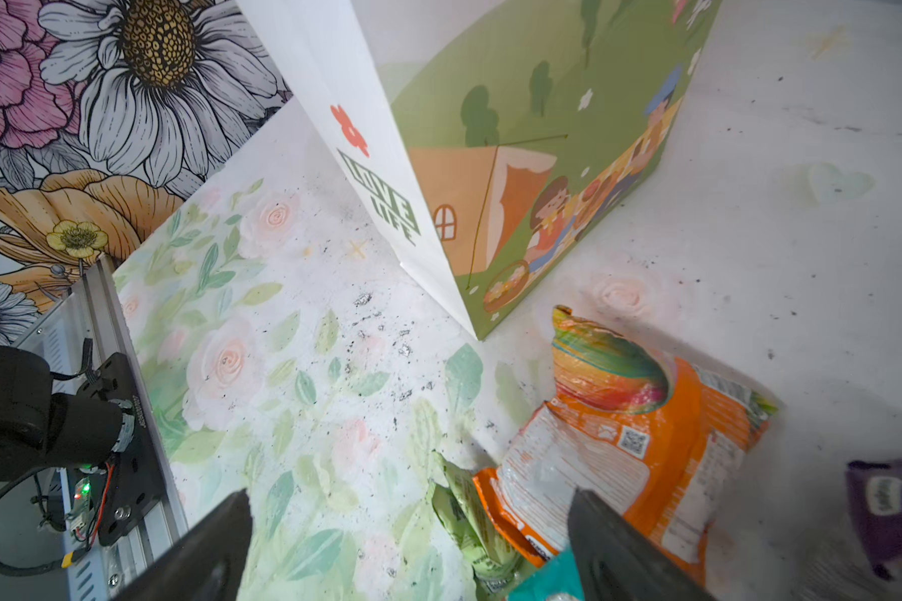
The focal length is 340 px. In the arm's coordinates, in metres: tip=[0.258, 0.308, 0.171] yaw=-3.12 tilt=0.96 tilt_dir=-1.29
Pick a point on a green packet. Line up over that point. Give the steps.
Green packet: at (501, 568)
Going straight down, the gripper lands at: (477, 500)
Offset right in the image ≈ 0.009 m
Offset up in the image ≈ -0.031 m
Image right, in the arm's axes = (cos(yaw), sin(yaw)) = (cos(-3.12), sin(-3.12)) = (-1.000, -0.022)
Image up, in the arm's axes = (-sin(yaw), cos(yaw)) = (0.022, -1.000)
Move = offset right × image right + offset up × image up = 0.009 × (-1.000, -0.022) + (-0.031) × (0.022, -1.000) = (-0.010, 0.031) m
Target = tip + move = (0.258, 0.308) + (-0.010, 0.031) = (0.248, 0.339) m
Length of the move = √((-0.010)² + 0.031²) = 0.033 m
Lined up to begin with (within 0.02 m)? 0.033 ≥ 0.02, so no
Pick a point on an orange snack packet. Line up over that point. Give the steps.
Orange snack packet: at (645, 430)
Going straight down, the gripper lands at: (477, 500)
Offset right in the image ≈ 0.090 m
Offset up in the image ≈ 0.030 m
Image right, in the arm's axes = (cos(yaw), sin(yaw)) = (cos(-3.12), sin(-3.12)) = (-1.000, -0.022)
Image up, in the arm's axes = (-sin(yaw), cos(yaw)) = (0.022, -1.000)
Move = offset right × image right + offset up × image up = 0.090 × (-1.000, -0.022) + 0.030 × (0.022, -1.000) = (-0.089, -0.032) m
Target = tip + move = (0.258, 0.308) + (-0.089, -0.032) = (0.169, 0.276) m
Length of the move = √((-0.089)² + (-0.032)²) = 0.095 m
Lined up to begin with (within 0.02 m)? 0.095 ≥ 0.02, so no
